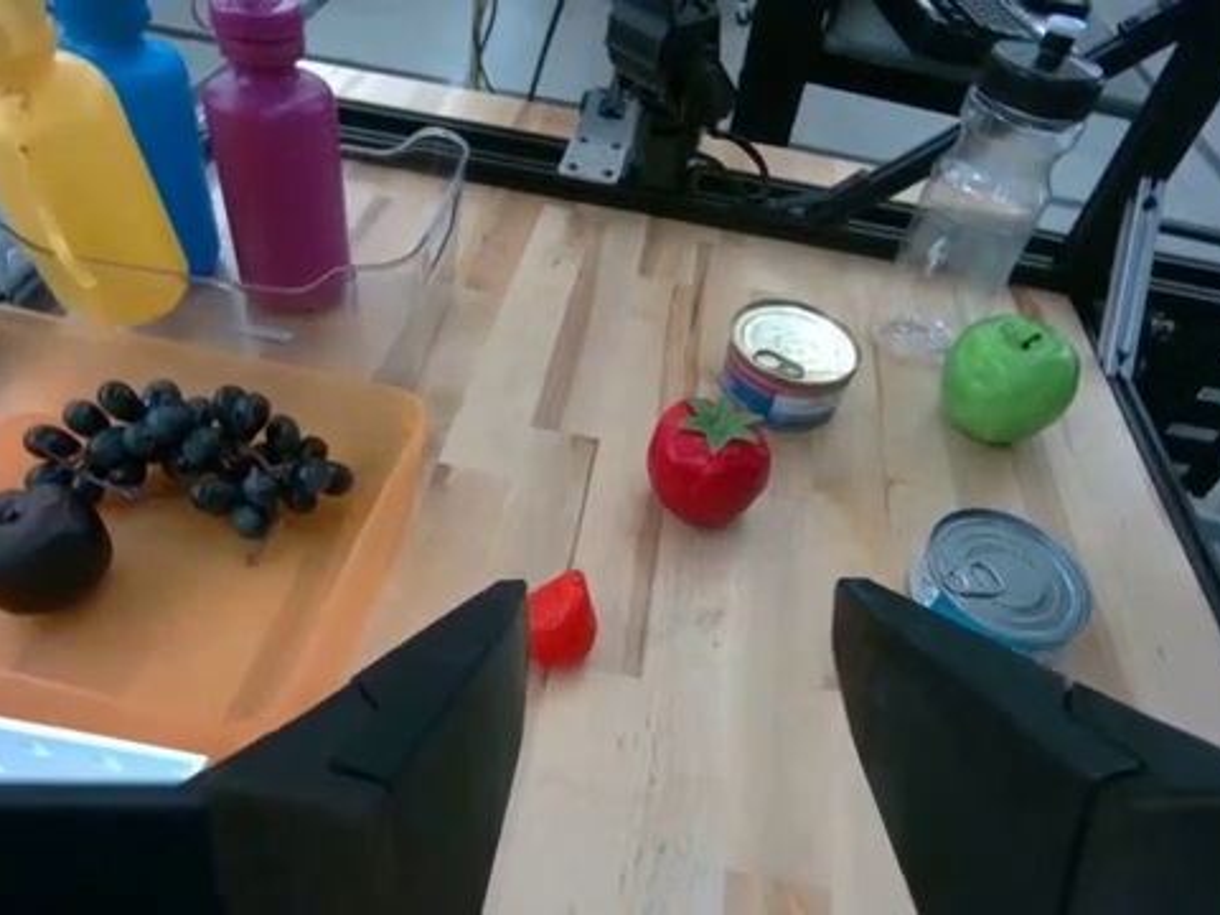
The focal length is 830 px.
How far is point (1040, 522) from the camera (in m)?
0.498
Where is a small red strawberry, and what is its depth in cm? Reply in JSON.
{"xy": [560, 618], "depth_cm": 36.9}
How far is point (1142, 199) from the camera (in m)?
0.622
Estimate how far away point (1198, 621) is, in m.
0.458
